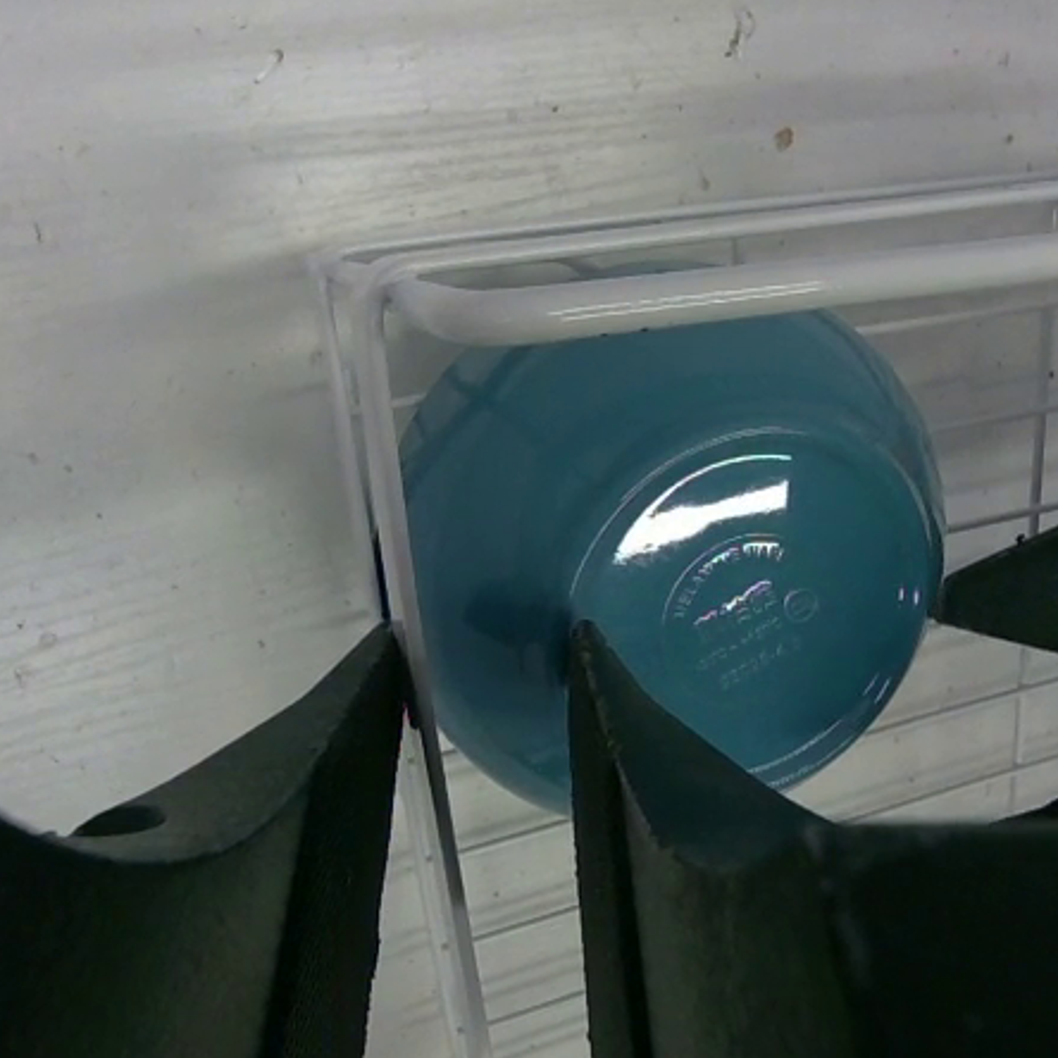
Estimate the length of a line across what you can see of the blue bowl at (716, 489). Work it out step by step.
True size: about 9.2 cm
Edge pixels: (421, 591), (940, 532)
Apparent size = sqrt((940 - 421)^2 + (591 - 532)^2) = 522 px
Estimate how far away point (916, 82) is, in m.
0.24
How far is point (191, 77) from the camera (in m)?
0.19
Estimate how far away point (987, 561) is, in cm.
21.6
